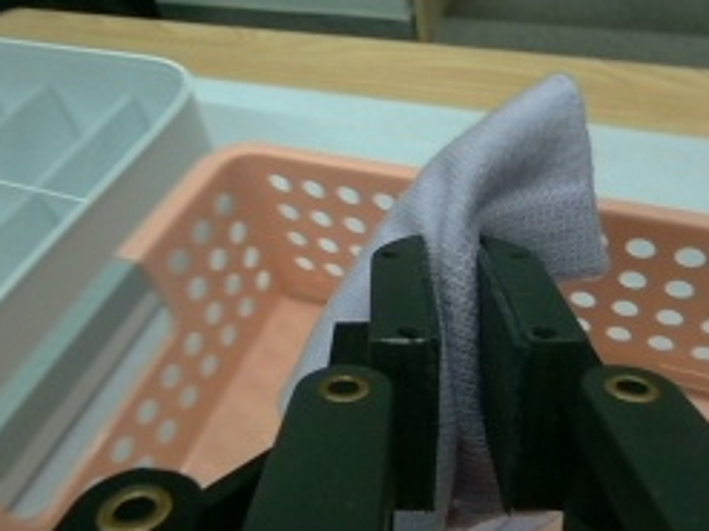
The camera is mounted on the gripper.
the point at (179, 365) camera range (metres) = 0.239
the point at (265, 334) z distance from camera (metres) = 0.284
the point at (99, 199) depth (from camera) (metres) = 0.251
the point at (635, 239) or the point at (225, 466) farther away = point at (225, 466)
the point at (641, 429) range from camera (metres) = 0.061
